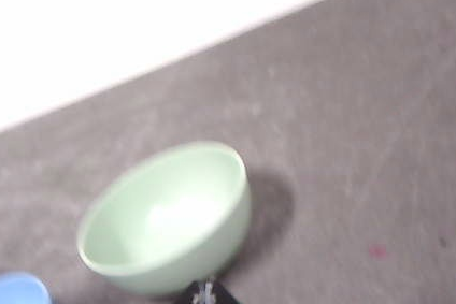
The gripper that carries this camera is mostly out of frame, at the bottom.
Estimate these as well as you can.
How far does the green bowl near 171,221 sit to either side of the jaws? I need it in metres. 0.028 m left or so.
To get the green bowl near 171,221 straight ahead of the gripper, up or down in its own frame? It's down in the gripper's frame.
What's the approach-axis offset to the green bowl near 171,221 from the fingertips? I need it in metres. Close to 0.263 m.
